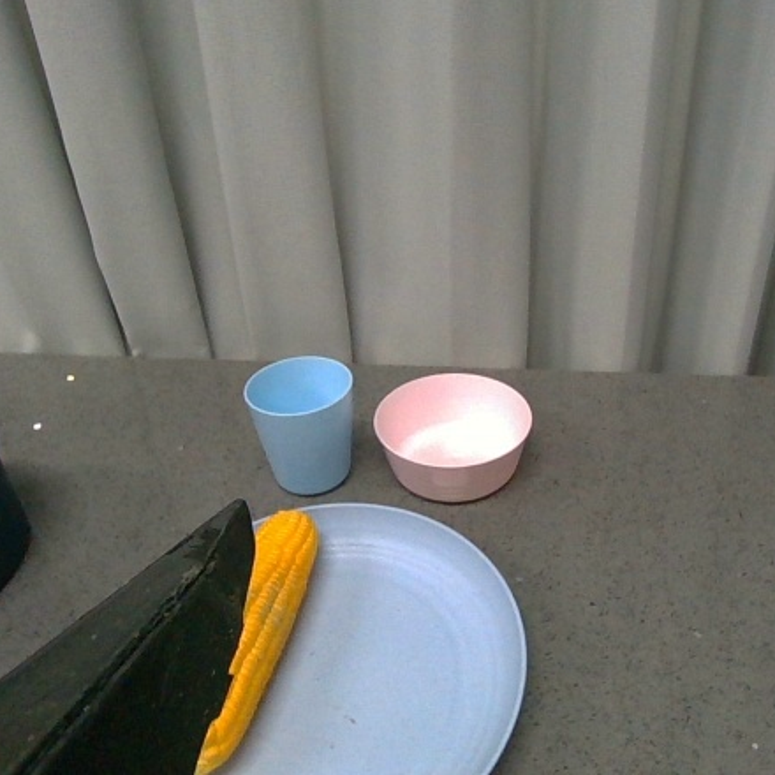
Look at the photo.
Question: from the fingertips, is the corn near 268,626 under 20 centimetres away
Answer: No

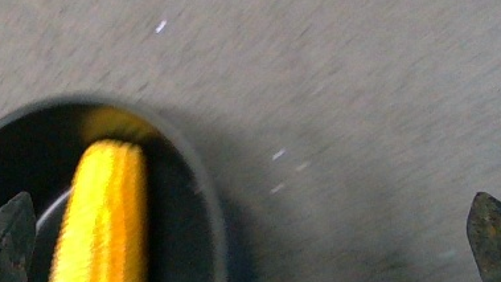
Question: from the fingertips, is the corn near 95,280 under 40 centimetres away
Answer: Yes

